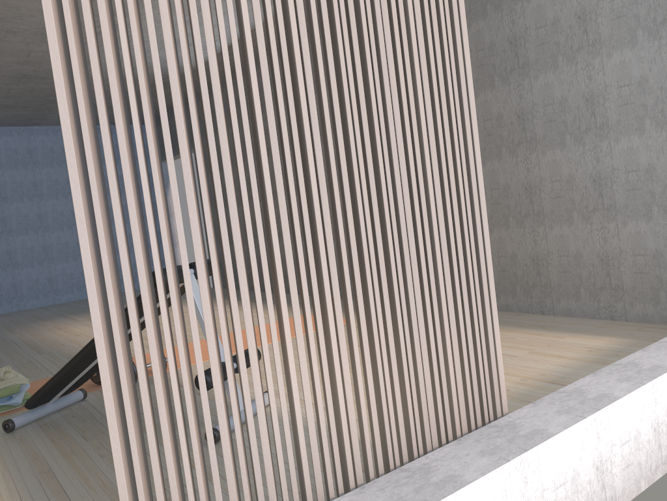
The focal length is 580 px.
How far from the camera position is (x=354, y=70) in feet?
4.65

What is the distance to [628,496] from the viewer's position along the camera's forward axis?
1.70m

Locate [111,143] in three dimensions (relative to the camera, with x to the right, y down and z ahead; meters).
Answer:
(-0.41, -0.20, 1.07)

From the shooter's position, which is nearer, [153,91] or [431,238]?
[431,238]

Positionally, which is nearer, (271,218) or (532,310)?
(271,218)

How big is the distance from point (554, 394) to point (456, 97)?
3.10ft

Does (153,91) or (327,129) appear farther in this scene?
(153,91)

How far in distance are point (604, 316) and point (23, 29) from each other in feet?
16.7

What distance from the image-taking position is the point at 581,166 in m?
3.66

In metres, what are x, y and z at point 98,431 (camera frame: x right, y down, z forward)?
(-1.13, 0.87, 2.77)

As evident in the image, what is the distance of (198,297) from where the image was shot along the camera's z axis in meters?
2.65

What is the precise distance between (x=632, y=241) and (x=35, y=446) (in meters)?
3.41

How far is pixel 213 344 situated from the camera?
1164 mm

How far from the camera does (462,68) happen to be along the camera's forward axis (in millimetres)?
1613

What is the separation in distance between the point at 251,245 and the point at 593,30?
124 inches

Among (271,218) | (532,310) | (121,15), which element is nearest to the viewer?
(121,15)

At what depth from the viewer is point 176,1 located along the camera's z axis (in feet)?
3.72

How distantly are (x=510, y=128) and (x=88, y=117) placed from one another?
138 inches

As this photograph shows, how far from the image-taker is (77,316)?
23.7 ft

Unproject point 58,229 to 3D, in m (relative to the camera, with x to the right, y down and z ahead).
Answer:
(-4.33, -0.33, 9.08)

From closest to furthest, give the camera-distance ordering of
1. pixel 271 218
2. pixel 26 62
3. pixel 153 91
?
1. pixel 271 218
2. pixel 26 62
3. pixel 153 91

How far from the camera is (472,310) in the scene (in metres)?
1.63

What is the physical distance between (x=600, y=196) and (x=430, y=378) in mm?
2592
